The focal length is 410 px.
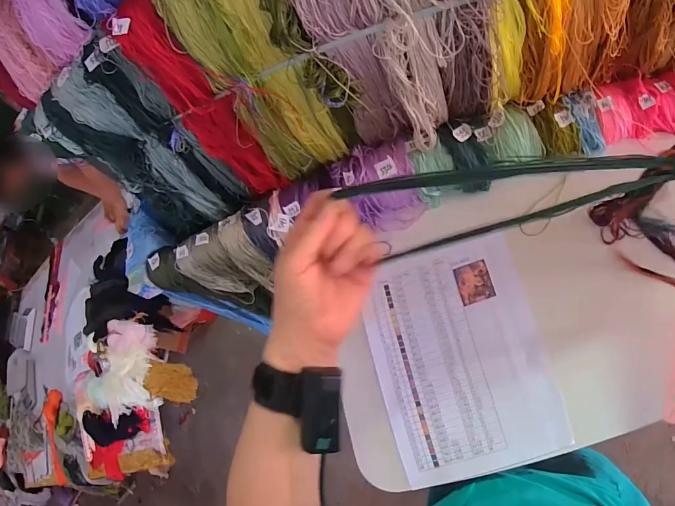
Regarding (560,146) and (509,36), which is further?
(560,146)

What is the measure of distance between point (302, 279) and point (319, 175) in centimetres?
26.8

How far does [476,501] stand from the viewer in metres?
0.391

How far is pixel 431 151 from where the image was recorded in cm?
50.5

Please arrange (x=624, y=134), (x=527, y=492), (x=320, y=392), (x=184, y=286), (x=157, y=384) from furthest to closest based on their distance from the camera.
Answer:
(x=157, y=384)
(x=184, y=286)
(x=624, y=134)
(x=527, y=492)
(x=320, y=392)

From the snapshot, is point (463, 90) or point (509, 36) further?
point (463, 90)

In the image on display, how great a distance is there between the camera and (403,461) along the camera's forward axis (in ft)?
1.479

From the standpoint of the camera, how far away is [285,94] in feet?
1.440

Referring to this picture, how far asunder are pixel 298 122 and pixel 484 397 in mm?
401

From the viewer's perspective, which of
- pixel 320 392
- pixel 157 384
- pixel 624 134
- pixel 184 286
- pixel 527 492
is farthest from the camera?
pixel 157 384

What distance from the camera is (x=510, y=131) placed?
477 mm

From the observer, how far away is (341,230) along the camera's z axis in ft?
1.078

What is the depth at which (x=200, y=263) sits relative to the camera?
2.036 ft

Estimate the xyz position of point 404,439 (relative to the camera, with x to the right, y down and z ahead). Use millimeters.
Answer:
(74, 232, 463)

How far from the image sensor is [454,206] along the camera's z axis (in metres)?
0.543

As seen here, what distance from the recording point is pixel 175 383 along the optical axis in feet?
4.134

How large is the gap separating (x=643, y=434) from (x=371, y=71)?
57.17 inches

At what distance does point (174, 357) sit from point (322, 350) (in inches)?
78.80

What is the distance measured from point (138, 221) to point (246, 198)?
225 mm

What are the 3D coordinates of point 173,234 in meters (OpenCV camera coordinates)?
(-0.274, -0.035, 0.630)

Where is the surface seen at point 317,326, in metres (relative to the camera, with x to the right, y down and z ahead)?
(-0.017, 0.059, 0.329)

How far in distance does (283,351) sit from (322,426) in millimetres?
70

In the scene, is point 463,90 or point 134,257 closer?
point 463,90
